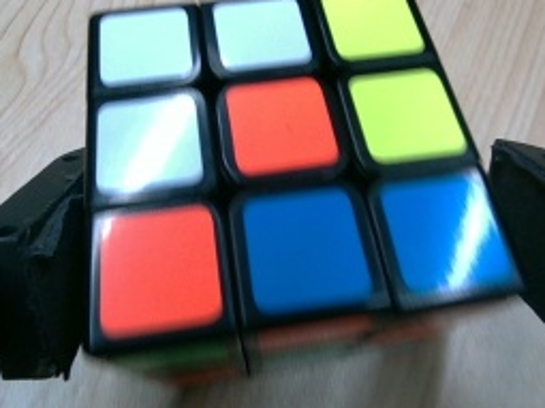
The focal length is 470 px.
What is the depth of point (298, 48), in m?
0.08
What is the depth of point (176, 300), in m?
0.06
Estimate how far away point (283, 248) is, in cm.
6.7
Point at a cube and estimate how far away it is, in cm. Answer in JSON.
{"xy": [281, 157], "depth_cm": 7.1}
